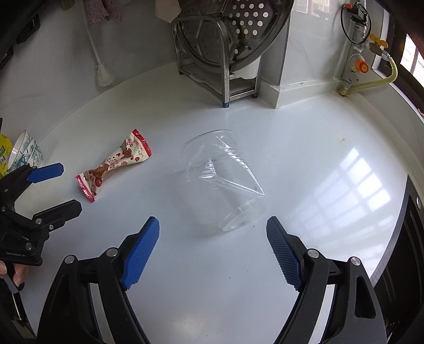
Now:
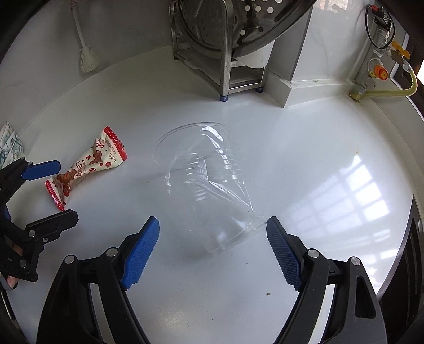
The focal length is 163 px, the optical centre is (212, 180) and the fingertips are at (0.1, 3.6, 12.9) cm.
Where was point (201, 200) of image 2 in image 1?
[216, 192]
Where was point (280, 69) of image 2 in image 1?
[269, 76]
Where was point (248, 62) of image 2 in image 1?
[242, 74]
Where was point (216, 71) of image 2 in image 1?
[217, 82]
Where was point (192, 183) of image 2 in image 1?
[208, 179]
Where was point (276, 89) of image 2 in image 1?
[268, 93]
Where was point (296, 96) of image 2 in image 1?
[286, 98]
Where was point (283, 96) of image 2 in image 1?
[274, 99]
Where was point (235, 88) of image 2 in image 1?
[235, 96]
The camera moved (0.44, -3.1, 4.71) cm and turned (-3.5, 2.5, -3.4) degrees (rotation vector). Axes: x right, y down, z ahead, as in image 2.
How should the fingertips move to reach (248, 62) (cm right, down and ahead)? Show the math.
In image 1: (242, 74)
Lens distortion: too large to triangulate
Depth ≈ 14.8 cm
Right of the camera ≈ 4.1 cm
Down from the camera ≈ -13.6 cm
From the fingertips = (right, down, depth) - fingertips = (4.1, -13.6, 14.8) - (0.1, 3.6, 12.9) = (4.0, -17.2, 1.9) cm
Between the fingers? no
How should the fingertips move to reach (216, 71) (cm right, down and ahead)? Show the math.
In image 1: (217, 82)
Lens distortion: too large to triangulate
Depth ≈ 21.7 cm
Right of the camera ≈ 0.6 cm
Down from the camera ≈ -17.4 cm
From the fingertips = (right, down, depth) - fingertips = (0.6, -17.4, 21.7) - (0.1, 3.6, 12.9) = (0.5, -21.0, 8.8) cm
Between the fingers? no
